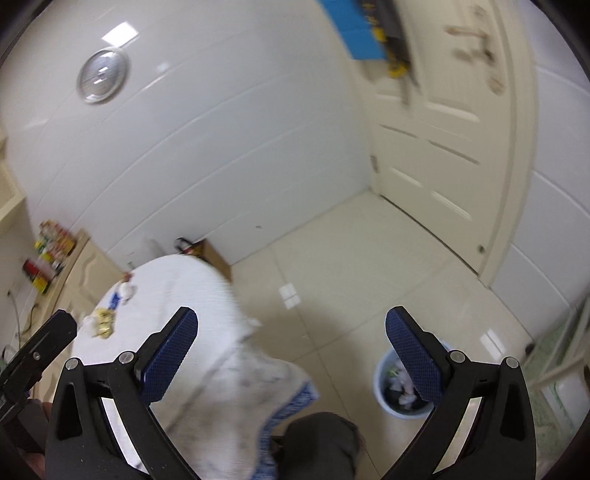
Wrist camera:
what depth is pixel [297, 109] at
No need to be exact. Tell me briefly. Answer: I'd estimate 1029mm.
The table at [192, 295] and the bin at [400, 388]: distance? No need to be exact. Tell me briefly. Answer: About 672mm, straight-line.
Tell me how far into the scene the bin at [400, 388] sits, measured from the camera. No need to be exact. Tell me briefly. Answer: Maybe 553mm.
What's the as-the-crow-flies distance from pixel [355, 114] to pixel [323, 159]? No need to be exact. Tell me briefly. Answer: The distance is about 333mm.
Camera-to-table at [192, 295] range? No need to be exact. Tell me briefly. Answer: 328mm or so.
For this image, is the camera closer to pixel [384, 171] or not, when compared with pixel [398, 124]? Write 1 for yes and 0 for no. Answer: 0
Which sits further from the lens, pixel [264, 431] or pixel [167, 120]? Tell me briefly. Answer: Farther: pixel [167, 120]
